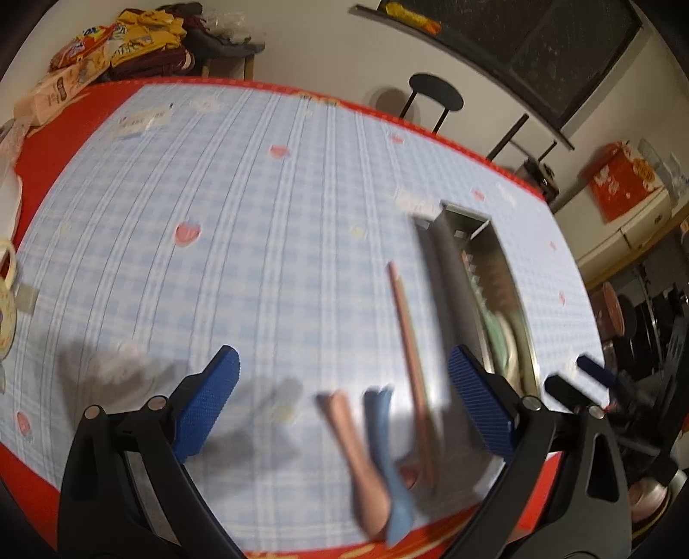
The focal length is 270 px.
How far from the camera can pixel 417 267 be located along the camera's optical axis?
0.945ft

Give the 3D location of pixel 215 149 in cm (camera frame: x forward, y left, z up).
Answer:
(27.1, 15.8, 15.5)

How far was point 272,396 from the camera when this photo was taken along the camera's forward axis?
0.583 ft

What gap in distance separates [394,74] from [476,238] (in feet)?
3.418

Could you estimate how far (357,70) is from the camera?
91.8 centimetres

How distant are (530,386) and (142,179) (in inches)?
19.49

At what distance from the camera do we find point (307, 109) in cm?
37.9

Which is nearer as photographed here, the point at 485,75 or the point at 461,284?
the point at 461,284

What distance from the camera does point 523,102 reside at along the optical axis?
0.959 meters

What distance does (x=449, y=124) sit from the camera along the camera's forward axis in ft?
3.828

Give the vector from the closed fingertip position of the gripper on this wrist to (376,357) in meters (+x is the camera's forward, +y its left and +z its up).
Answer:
(0.091, -0.028, -0.036)

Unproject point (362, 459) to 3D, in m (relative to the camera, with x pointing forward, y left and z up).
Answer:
(0.170, -0.014, -0.143)

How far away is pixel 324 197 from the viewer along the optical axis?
290 millimetres

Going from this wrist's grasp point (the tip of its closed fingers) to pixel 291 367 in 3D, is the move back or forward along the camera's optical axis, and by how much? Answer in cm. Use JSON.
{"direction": "forward", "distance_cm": 6.2}

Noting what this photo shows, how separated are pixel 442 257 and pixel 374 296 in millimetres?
106

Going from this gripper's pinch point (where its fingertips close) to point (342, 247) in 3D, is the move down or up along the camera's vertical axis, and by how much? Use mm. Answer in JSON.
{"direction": "up", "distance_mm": 64}

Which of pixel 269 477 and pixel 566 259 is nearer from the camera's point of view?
pixel 269 477

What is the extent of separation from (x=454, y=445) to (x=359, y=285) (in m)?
0.187

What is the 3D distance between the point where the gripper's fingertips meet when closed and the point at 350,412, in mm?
86

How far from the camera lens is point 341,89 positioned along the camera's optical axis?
100.2 centimetres

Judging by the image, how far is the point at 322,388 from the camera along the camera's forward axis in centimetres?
19.4

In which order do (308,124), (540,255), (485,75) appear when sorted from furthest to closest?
(485,75) → (540,255) → (308,124)

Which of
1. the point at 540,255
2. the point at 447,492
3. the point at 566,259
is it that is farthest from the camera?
the point at 566,259

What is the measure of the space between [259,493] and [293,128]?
1.389 ft

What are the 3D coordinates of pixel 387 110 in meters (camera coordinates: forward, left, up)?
(1.112, -0.211, 0.817)

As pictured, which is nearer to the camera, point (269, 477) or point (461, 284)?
point (269, 477)

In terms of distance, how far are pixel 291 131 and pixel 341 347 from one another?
0.299m
